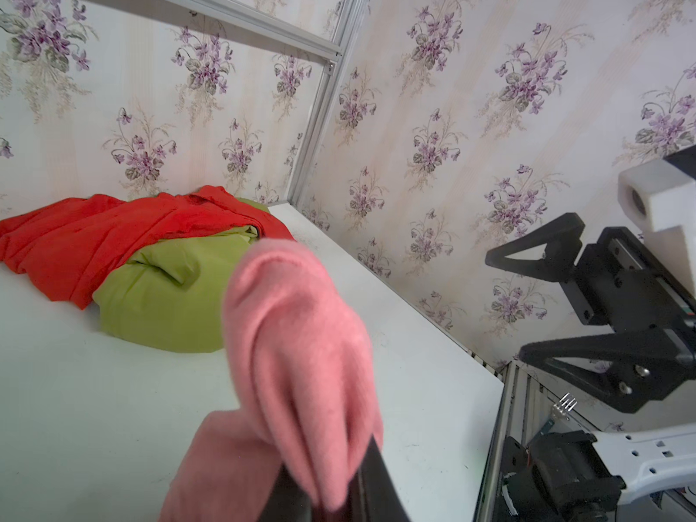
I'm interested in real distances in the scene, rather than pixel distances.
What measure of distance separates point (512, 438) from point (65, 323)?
73.2 centimetres

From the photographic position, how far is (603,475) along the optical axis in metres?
0.37

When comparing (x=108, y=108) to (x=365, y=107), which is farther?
(x=365, y=107)

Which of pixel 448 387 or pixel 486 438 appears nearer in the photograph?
pixel 486 438

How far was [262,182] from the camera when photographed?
812mm

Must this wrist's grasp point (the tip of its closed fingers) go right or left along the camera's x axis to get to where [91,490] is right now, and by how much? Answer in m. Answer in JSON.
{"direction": "left", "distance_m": 0.252}

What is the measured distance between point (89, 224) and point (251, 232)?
0.24m

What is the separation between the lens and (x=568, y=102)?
0.56 m

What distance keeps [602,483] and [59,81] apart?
0.85 metres

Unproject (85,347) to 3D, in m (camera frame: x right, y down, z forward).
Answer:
(-0.346, 0.107, 0.370)

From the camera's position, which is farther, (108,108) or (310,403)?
(108,108)

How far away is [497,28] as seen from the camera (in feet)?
1.90

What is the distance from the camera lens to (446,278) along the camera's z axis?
2.529ft

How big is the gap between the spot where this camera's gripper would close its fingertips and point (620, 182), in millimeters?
229

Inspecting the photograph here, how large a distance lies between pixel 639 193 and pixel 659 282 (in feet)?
0.23

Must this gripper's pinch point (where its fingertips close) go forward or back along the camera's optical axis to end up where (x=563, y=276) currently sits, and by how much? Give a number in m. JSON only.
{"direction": "forward", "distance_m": 0.199}

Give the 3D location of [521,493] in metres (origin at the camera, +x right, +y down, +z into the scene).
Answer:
(0.248, 0.311, 0.438)

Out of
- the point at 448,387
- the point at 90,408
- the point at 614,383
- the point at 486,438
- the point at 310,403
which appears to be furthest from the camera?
the point at 448,387

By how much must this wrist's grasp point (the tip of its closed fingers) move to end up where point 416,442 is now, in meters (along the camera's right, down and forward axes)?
(0.113, 0.219, 0.379)

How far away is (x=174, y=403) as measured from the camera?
1.210ft

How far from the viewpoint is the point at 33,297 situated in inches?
15.19

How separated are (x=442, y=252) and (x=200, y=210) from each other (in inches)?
22.20

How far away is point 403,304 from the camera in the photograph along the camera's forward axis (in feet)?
2.40

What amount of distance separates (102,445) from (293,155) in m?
0.73

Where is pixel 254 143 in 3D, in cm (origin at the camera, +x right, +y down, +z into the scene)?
(-23.4, -27.4, 71.5)

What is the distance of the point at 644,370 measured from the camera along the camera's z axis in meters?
0.19

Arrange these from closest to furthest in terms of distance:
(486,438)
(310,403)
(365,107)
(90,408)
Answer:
(310,403), (90,408), (486,438), (365,107)
